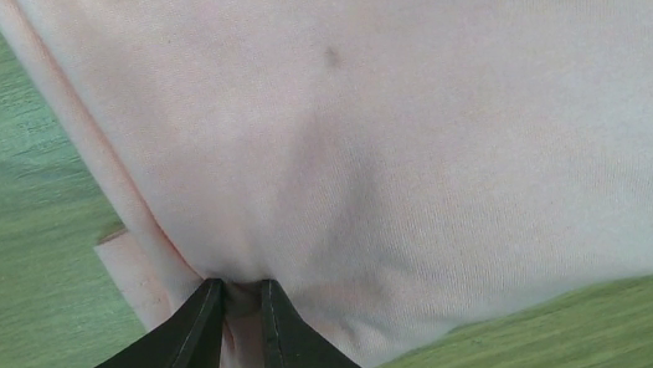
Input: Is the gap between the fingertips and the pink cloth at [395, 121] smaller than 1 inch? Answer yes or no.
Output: no
